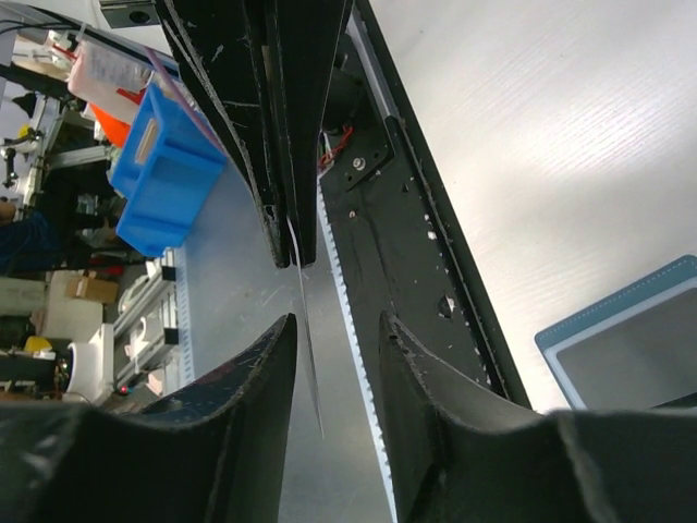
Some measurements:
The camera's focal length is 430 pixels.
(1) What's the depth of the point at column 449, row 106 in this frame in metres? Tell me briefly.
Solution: Approximately 0.384m.
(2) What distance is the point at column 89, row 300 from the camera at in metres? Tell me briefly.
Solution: I'd estimate 3.677m.
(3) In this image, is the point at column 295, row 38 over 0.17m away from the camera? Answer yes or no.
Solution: No.
